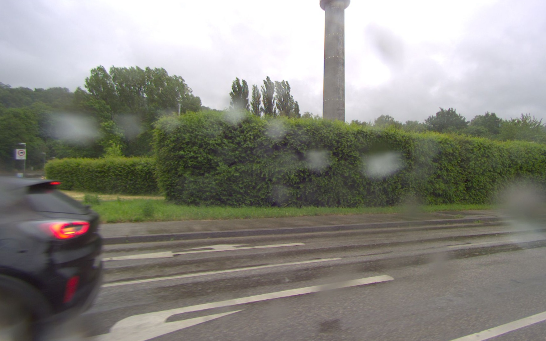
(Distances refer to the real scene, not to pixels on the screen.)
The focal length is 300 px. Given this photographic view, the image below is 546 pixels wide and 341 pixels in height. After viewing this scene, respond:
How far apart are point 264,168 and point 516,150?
17.1 metres

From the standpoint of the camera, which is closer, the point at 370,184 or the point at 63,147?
the point at 370,184

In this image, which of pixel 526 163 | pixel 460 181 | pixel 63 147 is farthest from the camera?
pixel 63 147

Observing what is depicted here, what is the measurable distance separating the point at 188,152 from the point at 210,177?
4.38ft

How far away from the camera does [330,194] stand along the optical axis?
45.2 ft

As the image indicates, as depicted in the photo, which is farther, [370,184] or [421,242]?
[421,242]

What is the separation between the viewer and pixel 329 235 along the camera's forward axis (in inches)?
534

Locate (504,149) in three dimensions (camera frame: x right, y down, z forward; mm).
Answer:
(14836, -1318, 18987)

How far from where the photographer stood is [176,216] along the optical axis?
986 cm

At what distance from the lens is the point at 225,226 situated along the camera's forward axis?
41.8 feet

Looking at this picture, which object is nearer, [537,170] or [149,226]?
[149,226]

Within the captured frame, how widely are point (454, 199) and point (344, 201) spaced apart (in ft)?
24.7

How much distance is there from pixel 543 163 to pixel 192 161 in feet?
76.6

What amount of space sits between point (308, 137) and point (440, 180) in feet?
27.8

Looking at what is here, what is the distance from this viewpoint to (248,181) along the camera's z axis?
507 inches

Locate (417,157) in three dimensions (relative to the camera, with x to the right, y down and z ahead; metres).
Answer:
(7.45, -0.66, 15.45)

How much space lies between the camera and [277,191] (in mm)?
13056

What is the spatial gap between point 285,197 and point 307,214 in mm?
2049

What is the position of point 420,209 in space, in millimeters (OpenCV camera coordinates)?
(6903, 1772, 13993)

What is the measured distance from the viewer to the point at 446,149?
16.2 m

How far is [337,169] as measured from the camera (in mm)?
13639

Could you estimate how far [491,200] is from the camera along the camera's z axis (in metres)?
18.4

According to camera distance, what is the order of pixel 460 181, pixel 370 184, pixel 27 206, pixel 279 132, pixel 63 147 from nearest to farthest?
pixel 27 206 < pixel 279 132 < pixel 370 184 < pixel 460 181 < pixel 63 147
